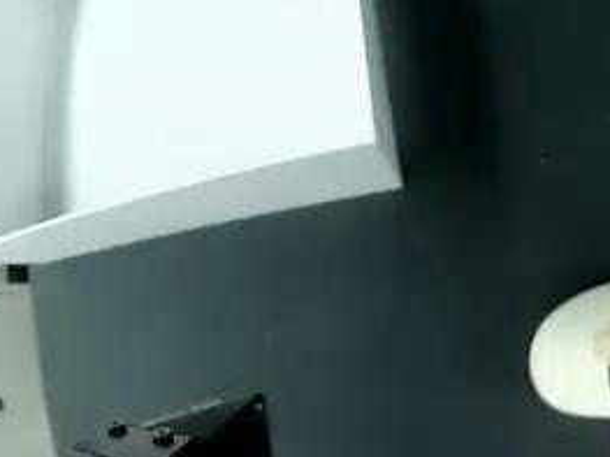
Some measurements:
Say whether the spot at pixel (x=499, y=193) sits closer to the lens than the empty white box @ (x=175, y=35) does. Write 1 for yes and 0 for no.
1
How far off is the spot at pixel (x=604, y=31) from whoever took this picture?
13.0 inches
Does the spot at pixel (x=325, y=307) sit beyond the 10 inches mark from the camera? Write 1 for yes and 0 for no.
1
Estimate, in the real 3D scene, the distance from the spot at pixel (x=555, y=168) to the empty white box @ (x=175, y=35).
14.2 inches
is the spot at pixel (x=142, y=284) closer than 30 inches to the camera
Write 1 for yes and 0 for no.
1
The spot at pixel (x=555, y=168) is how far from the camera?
13.2 inches
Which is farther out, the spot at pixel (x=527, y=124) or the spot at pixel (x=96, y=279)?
the spot at pixel (x=96, y=279)
